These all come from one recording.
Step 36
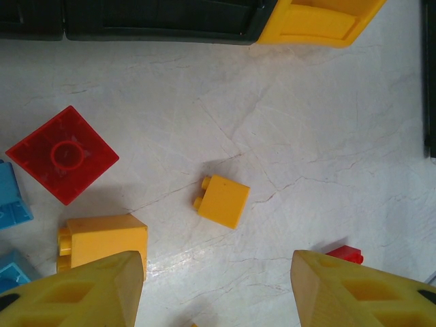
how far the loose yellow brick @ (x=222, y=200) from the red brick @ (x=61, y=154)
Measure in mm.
I get 107 millimetres.
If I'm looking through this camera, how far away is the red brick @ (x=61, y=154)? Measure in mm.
Roughly 118 millimetres.
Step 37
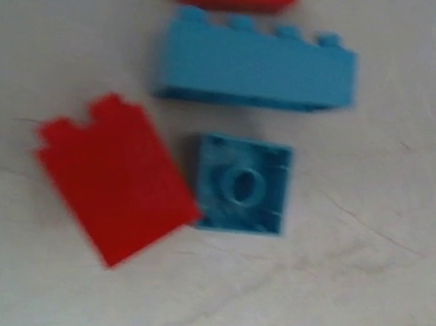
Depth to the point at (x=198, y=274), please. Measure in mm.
Roughly 173 millimetres.
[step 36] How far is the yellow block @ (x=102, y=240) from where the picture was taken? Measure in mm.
It's roughly 137 millimetres from the lens.
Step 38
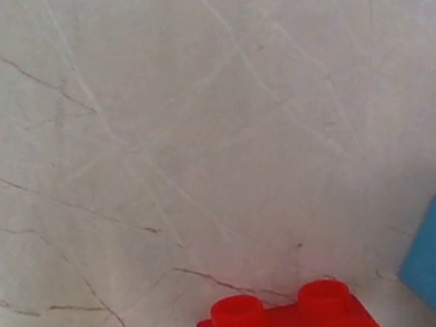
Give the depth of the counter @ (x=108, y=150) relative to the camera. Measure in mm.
Roughly 97 millimetres from the viewpoint.
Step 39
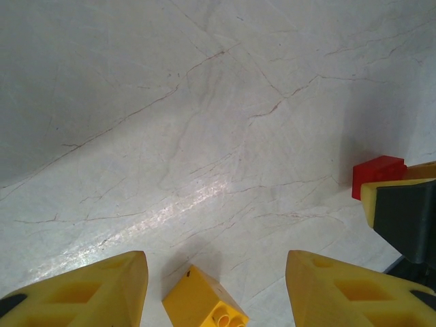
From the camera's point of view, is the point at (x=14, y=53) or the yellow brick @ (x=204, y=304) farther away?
Looks like the yellow brick @ (x=204, y=304).
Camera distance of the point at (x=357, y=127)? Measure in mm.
That's 235 millimetres.
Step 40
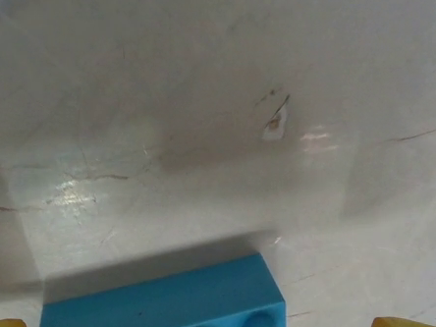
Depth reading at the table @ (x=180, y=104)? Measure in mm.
85 millimetres or so.
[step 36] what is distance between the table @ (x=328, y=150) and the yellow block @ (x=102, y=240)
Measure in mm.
Estimated: 244 millimetres.
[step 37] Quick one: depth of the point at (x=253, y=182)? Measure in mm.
Somewhere near 157 millimetres.
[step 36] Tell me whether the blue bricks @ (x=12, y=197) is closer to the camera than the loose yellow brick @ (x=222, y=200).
Yep
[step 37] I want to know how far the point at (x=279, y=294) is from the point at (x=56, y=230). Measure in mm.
roughly 88 millimetres
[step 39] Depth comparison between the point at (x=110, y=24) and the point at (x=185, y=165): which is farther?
The point at (x=185, y=165), by depth.
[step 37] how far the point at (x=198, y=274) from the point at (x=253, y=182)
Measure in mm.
roughly 43 millimetres
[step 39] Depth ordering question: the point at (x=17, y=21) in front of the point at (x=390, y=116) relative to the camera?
Yep
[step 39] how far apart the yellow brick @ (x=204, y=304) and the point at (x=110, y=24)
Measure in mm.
Approximately 157 millimetres.
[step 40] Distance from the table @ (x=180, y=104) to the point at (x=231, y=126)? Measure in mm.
I get 13 millimetres.
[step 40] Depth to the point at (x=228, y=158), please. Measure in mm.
Close to 94 millimetres.
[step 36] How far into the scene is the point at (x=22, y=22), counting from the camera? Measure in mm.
I'd estimate 110 millimetres.
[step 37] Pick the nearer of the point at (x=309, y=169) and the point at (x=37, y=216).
The point at (x=37, y=216) is closest.
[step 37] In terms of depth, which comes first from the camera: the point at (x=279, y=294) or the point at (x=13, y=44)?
The point at (x=13, y=44) is the nearer one.
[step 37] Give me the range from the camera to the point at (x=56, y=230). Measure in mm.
It's 158 millimetres away.
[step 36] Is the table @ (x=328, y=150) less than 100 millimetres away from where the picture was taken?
Nope
